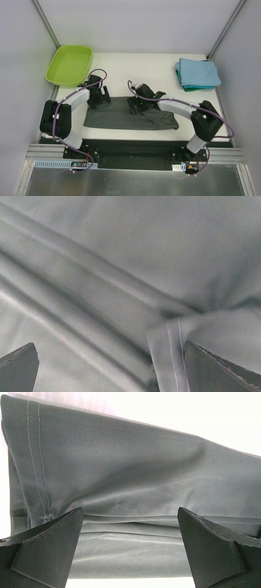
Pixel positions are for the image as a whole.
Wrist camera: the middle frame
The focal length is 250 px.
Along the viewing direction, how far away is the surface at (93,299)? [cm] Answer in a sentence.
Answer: The estimated depth of the surface at (93,299) from the camera is 16.9 cm.
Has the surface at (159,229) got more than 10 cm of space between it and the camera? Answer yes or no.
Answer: Yes.
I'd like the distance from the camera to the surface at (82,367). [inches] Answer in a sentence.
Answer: The estimated depth of the surface at (82,367) from the camera is 7.2 in.
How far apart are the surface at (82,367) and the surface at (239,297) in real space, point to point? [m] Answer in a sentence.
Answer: Measured in 3D, the distance from the surface at (82,367) to the surface at (239,297) is 0.118 m.
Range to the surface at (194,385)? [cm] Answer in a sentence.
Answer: Relative to the camera, the surface at (194,385) sits at a depth of 13.1 cm.
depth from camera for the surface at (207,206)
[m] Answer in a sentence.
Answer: The distance from the camera to the surface at (207,206) is 0.154 m.
